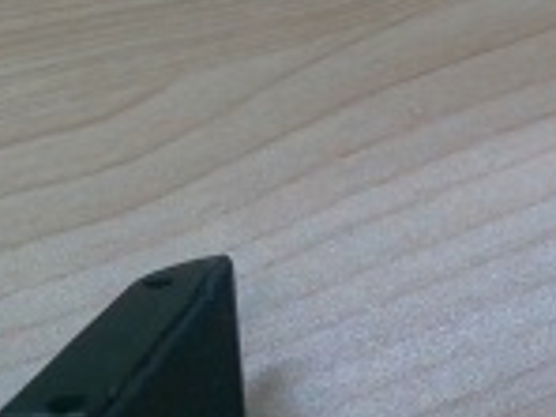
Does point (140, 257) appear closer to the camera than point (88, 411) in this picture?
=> no
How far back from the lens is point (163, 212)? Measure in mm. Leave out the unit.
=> 126
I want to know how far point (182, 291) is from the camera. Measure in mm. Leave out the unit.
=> 84
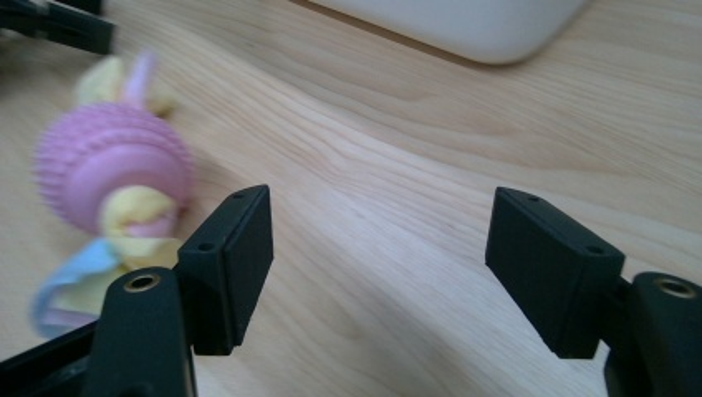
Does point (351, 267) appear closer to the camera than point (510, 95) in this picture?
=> yes
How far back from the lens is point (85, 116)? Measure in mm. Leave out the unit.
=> 139
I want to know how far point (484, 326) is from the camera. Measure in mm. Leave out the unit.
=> 130
